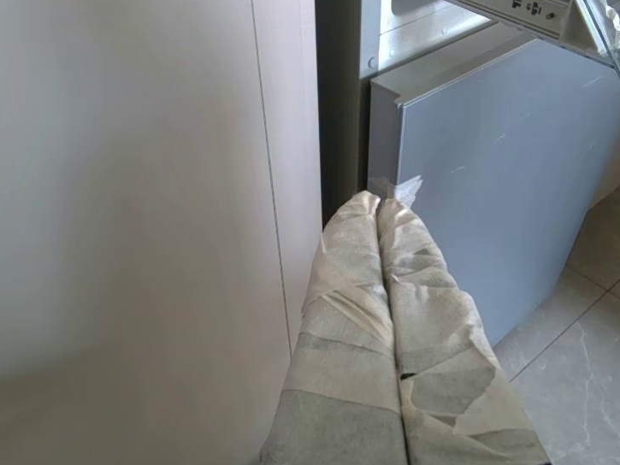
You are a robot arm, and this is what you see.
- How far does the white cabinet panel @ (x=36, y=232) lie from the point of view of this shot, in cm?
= 44.6
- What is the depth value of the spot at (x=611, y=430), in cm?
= 109.3
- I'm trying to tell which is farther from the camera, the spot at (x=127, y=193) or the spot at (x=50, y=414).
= spot at (x=50, y=414)
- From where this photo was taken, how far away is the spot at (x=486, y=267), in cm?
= 90.1
